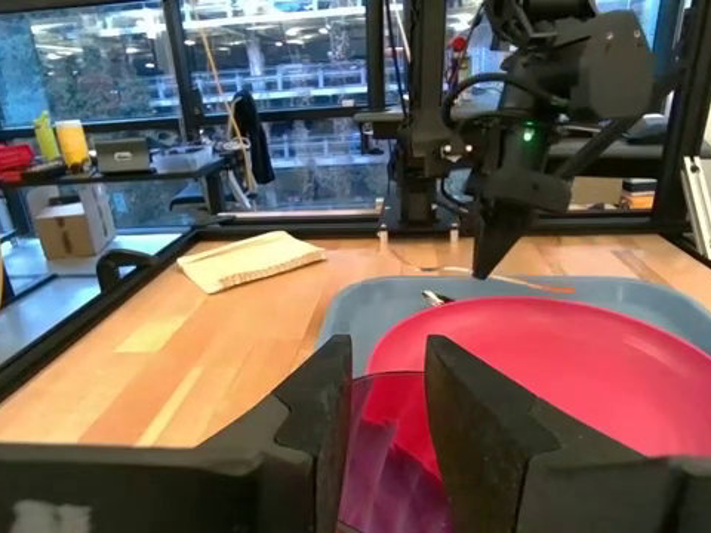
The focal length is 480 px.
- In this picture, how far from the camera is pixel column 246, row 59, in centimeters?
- Around 314 cm.
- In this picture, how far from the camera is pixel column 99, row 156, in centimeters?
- Around 201 cm.
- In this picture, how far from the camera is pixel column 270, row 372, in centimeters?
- Around 46 cm.
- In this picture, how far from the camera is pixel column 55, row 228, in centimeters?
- Around 304 cm.
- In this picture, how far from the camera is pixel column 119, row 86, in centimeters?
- Around 324 cm.
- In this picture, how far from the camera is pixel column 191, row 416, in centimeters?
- Around 40 cm.
